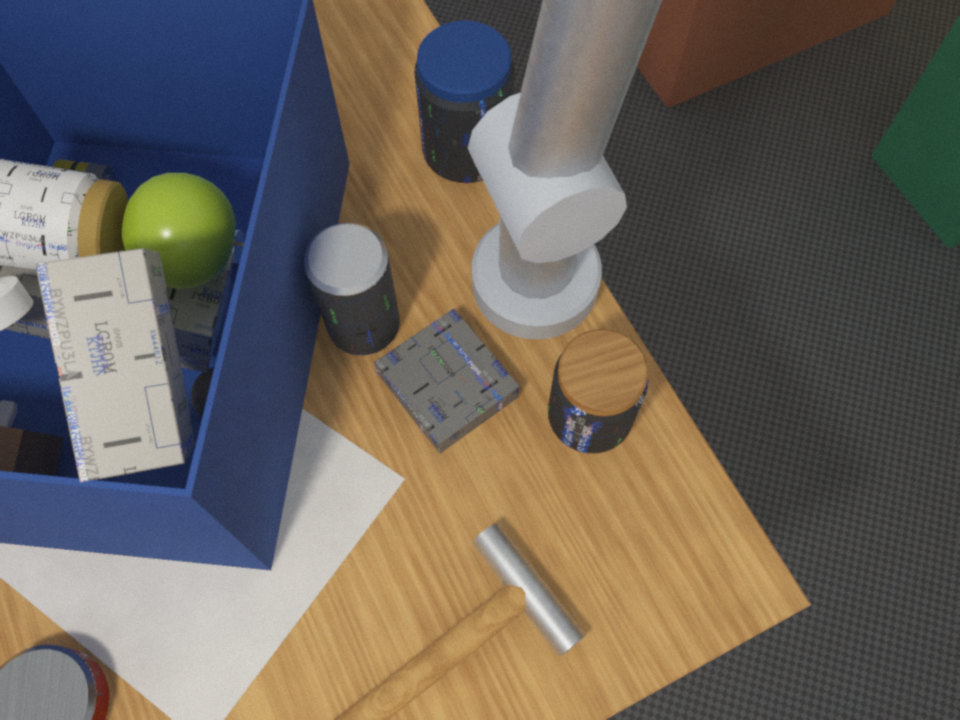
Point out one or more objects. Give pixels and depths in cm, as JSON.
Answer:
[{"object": "hammer", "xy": [476, 629], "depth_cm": 69.2}, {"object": "can", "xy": [353, 287], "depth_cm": 70.4}]

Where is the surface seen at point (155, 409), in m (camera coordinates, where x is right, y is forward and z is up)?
(-0.193, 0.544, -0.030)

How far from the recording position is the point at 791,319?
1549 mm

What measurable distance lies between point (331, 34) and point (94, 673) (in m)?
0.659

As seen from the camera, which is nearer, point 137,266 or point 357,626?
point 137,266

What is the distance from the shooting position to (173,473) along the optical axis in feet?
2.514

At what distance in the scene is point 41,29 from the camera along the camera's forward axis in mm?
761

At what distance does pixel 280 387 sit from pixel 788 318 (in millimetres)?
1083

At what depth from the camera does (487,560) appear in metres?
0.722

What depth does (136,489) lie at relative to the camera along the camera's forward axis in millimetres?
537

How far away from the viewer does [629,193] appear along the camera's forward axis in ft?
5.431

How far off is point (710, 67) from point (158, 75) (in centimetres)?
116.3

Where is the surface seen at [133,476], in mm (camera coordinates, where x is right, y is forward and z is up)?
(-291, 765, -98)

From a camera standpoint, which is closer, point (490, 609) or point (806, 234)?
point (490, 609)

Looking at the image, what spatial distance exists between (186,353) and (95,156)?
301 millimetres

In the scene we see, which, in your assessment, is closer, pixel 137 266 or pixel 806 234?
pixel 137 266

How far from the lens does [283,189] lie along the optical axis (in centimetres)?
67.2

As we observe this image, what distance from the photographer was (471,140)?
2.267 ft
